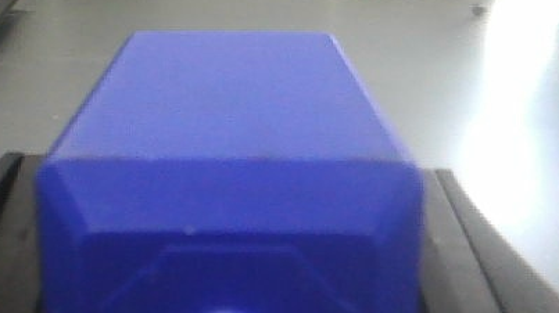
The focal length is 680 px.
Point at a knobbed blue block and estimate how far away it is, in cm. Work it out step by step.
Location: (232, 244)
Edge pixels: (39, 227), (422, 227)
Apparent size = 422 - 39 = 383 px
Real size ~ 4.3 cm
Depth = focal length * real size / apparent size = 680 * 4.3 / 383 = 7.6 cm
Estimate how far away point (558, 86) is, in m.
2.455
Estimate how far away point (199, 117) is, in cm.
8.8
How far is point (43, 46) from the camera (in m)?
2.612
